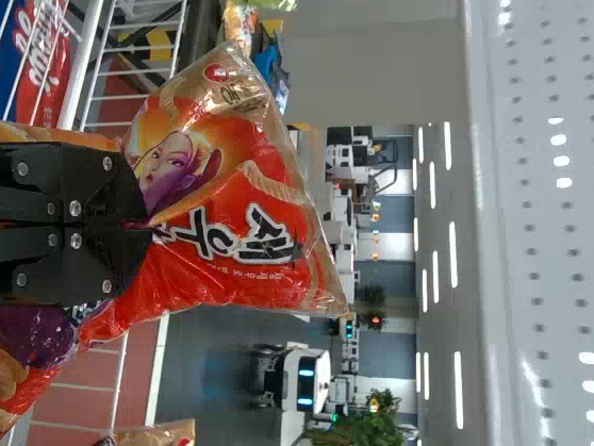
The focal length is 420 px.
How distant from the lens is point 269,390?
13.198 ft

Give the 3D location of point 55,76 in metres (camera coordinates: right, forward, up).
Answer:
(-0.219, 0.373, 0.134)

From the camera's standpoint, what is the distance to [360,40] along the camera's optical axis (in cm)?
178.7

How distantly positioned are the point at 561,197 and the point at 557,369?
11.1 cm

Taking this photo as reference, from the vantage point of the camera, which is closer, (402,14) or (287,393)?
(402,14)

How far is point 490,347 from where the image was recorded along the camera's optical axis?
0.851 ft

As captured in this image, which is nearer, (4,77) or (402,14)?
(4,77)

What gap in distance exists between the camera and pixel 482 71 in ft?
1.037

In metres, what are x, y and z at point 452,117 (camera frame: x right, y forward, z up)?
(0.808, 2.183, 0.549)

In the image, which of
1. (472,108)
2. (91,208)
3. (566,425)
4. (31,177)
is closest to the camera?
(31,177)

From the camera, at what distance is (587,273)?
265 mm

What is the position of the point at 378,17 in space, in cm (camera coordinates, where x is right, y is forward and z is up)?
(32.9, 169.4, 83.4)

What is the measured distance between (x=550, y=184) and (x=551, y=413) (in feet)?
0.475

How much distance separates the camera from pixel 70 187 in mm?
123

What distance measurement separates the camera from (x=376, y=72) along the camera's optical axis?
1.939 m

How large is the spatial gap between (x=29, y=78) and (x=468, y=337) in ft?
18.723

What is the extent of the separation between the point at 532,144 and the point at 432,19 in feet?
5.250

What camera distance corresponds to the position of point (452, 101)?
6.811 ft

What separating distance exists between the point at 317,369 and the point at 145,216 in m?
4.040

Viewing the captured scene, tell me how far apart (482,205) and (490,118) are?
6.8 cm

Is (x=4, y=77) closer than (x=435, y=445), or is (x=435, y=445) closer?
(x=4, y=77)

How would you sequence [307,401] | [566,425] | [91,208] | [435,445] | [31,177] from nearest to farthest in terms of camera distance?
[31,177] < [91,208] < [566,425] < [307,401] < [435,445]

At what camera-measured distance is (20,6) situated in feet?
1.126
